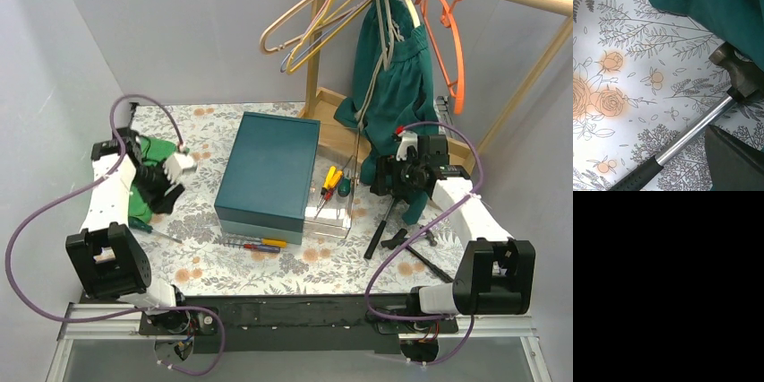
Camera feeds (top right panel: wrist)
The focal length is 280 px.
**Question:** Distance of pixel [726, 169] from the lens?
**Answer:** 11.7 cm

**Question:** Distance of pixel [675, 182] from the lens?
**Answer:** 26.8 cm

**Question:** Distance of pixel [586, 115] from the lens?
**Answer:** 26.8 cm

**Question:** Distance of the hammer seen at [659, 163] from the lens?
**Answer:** 25.1 cm

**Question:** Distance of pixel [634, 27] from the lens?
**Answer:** 25.0 cm

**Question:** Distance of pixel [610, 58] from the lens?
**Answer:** 25.6 cm

